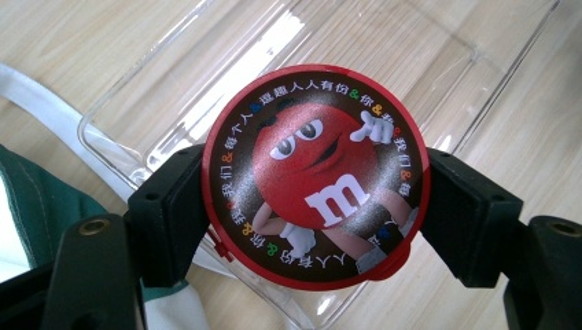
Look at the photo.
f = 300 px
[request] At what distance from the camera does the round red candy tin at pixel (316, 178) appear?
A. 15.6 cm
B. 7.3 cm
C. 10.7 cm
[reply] B
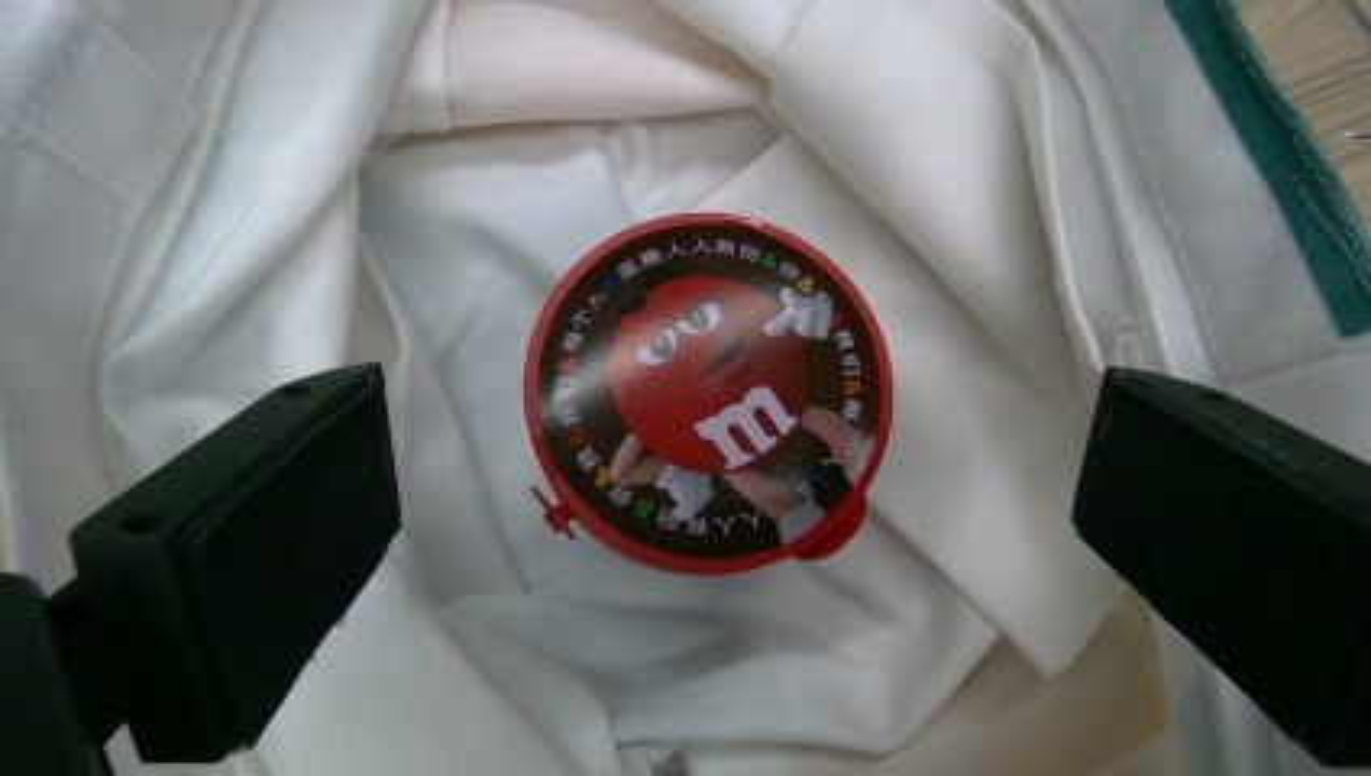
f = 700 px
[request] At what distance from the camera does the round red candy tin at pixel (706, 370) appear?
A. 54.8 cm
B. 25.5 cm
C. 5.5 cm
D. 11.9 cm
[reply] D
